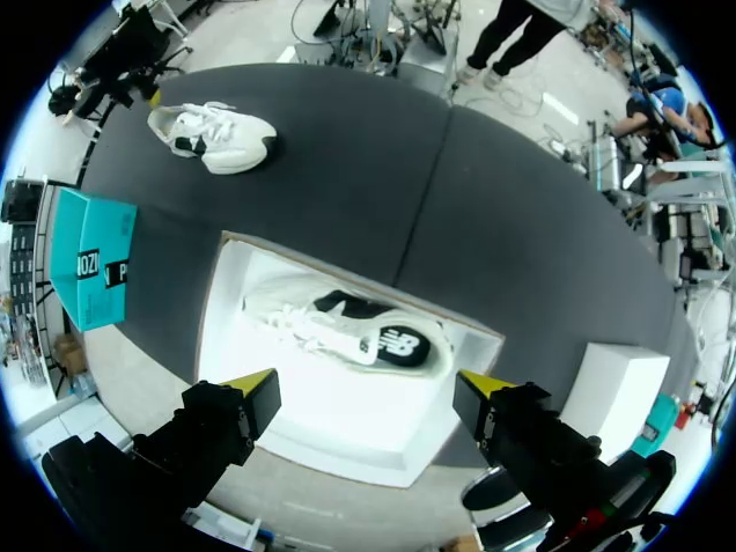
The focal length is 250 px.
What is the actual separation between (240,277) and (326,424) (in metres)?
0.293

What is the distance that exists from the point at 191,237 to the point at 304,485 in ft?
1.884

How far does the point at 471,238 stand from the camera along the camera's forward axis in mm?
359

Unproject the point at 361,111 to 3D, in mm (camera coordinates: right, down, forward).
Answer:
(-11, -281, 350)

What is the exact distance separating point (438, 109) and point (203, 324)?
19.97 inches

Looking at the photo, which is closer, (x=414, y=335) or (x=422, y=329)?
(x=422, y=329)

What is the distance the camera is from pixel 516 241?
14.09 inches

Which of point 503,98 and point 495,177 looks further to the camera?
point 503,98

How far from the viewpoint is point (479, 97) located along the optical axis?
1.051 m

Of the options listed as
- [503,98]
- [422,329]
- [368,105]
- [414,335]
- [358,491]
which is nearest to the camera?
[422,329]

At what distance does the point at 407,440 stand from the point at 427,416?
0.235ft

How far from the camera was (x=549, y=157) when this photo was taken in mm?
348

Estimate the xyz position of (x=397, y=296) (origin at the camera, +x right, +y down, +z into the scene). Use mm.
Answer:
(32, 23, 267)

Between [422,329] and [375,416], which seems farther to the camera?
[375,416]

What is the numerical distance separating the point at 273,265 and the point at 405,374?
249mm

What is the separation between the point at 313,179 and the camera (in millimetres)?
357

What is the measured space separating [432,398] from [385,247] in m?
0.266

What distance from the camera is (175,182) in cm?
35.8

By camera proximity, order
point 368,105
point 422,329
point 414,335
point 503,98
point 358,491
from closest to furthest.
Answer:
point 422,329
point 414,335
point 368,105
point 358,491
point 503,98

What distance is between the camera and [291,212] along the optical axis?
360 mm

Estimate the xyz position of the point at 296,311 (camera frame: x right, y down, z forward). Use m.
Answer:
(-0.086, 0.043, 0.285)

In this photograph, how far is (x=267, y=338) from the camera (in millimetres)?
365

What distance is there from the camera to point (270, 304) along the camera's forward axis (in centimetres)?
30.0
